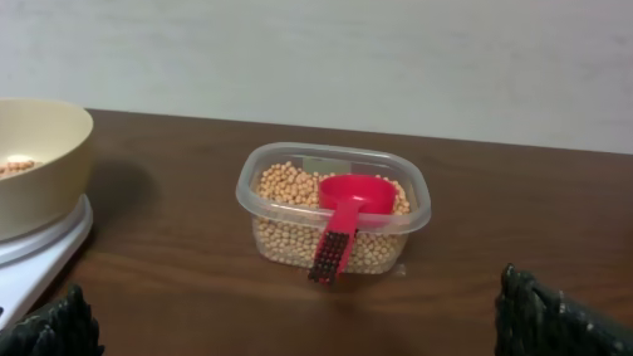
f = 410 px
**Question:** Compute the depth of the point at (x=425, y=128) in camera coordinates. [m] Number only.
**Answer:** 0.622

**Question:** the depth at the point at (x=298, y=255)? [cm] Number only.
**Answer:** 34.2

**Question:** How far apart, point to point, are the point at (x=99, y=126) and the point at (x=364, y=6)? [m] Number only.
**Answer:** 0.404

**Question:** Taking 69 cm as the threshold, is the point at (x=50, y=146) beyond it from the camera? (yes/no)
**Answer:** No.

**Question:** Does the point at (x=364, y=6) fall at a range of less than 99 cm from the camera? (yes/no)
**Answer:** Yes.

